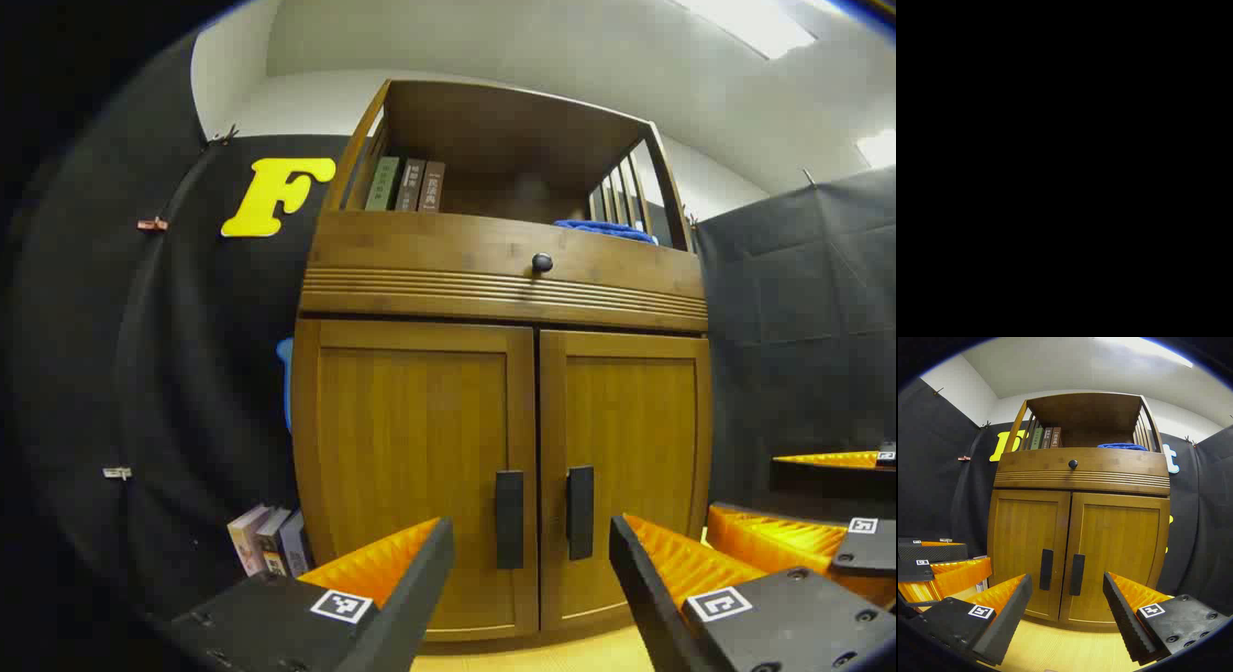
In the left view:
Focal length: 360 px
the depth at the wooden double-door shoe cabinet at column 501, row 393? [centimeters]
39.4cm
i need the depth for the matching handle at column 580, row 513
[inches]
13.3in
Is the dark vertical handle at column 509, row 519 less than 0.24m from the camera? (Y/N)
N
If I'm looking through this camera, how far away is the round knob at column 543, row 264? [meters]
0.406m
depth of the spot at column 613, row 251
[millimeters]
440mm
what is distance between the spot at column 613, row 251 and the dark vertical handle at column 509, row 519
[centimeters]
41.7cm
